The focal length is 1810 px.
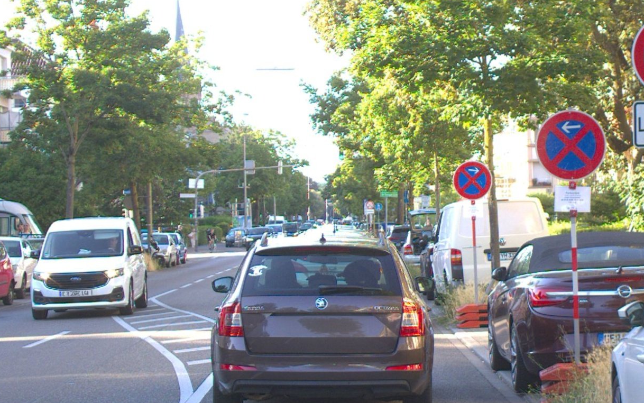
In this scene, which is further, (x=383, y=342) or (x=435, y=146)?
(x=435, y=146)

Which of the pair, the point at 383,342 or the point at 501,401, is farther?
the point at 501,401

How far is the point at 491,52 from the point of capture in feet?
91.9

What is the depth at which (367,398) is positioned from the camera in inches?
521

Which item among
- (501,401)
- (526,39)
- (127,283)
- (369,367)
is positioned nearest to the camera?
(369,367)

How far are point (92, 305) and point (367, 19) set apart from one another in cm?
751

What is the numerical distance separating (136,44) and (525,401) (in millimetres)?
38971

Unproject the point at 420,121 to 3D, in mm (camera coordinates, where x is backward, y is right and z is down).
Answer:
(-46951, 2546, -2051)

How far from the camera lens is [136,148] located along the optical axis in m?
57.2

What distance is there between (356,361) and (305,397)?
45 cm

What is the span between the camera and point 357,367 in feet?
42.9

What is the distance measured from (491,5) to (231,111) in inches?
1640

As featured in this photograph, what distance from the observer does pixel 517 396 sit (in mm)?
16719

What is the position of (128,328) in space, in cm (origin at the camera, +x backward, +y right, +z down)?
(-2818, -301, 197)

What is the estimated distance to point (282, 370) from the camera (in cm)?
1313

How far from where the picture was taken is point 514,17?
28019 mm

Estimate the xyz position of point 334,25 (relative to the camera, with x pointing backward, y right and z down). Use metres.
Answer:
(-35.57, 0.24, -3.43)

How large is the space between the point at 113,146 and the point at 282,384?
44538 millimetres

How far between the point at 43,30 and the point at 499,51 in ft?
91.4

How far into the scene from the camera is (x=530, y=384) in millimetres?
16475

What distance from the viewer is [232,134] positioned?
73.1 metres

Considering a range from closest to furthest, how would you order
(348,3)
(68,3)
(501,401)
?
(501,401)
(348,3)
(68,3)

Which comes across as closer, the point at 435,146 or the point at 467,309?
the point at 467,309
